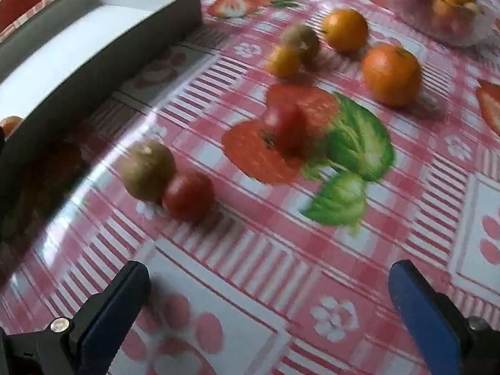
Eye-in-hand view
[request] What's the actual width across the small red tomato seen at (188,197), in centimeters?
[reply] Best guess: 2.0 cm.
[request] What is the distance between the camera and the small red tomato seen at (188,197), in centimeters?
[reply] That's 11.2 cm.
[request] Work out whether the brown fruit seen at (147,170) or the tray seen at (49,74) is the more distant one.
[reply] The tray lies farther out.
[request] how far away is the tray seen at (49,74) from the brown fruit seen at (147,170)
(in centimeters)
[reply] Close to 18.4 cm.
